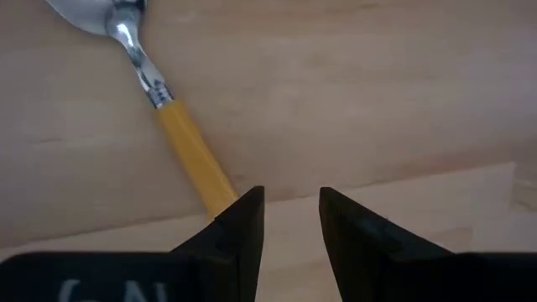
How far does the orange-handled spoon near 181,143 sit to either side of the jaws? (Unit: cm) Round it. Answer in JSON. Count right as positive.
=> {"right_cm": -6}
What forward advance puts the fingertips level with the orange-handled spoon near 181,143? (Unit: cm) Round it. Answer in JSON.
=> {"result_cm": 4}
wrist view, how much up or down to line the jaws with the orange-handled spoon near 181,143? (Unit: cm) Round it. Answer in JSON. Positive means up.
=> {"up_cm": 1}
